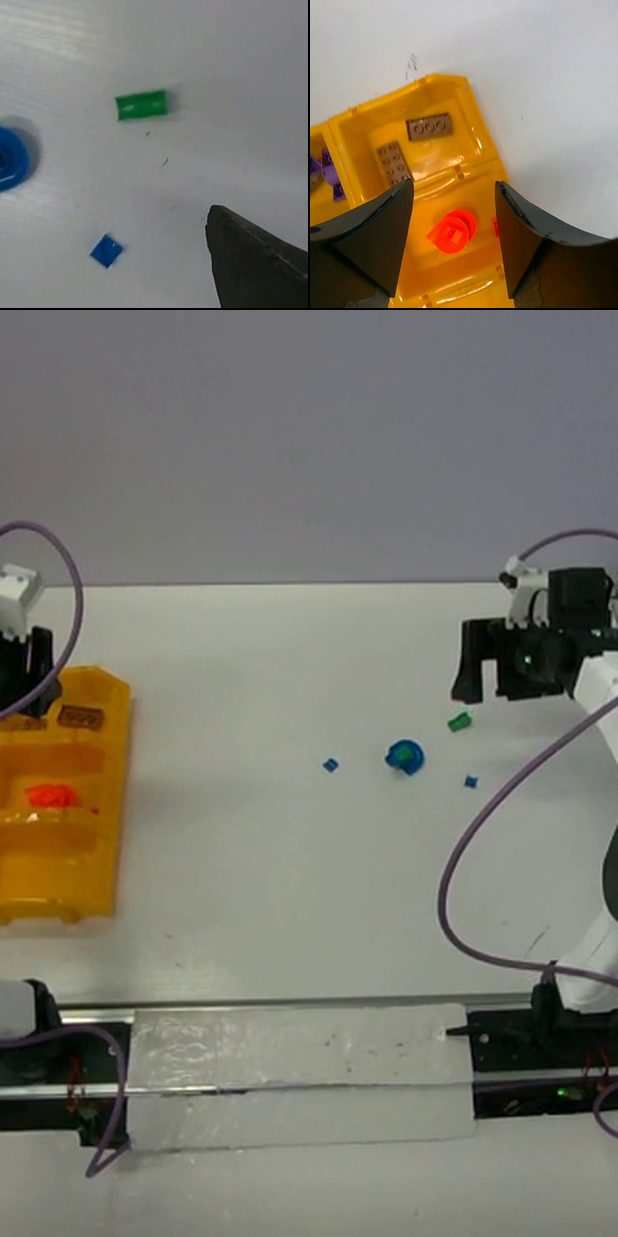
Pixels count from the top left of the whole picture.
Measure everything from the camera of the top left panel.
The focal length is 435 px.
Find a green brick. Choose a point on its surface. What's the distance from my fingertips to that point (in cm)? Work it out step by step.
Where the fingertips would meet: pixel (81, 214), depth ≈ 14.9 cm
Green brick: pixel (142, 106), depth ≈ 26.7 cm
Forward = object depth − fingertip depth = 26.7 − 14.9 = 11.8 cm
Right of the fingertips ≈ 3.3 cm
Down from the fingertips ≈ -5.2 cm
Straight-line distance = √(forward² + right² + down²) = √(11.8² + 3.3² + (-5.2)²) = 13.3 cm
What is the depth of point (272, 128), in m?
0.263
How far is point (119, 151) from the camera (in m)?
0.285
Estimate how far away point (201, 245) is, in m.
0.284
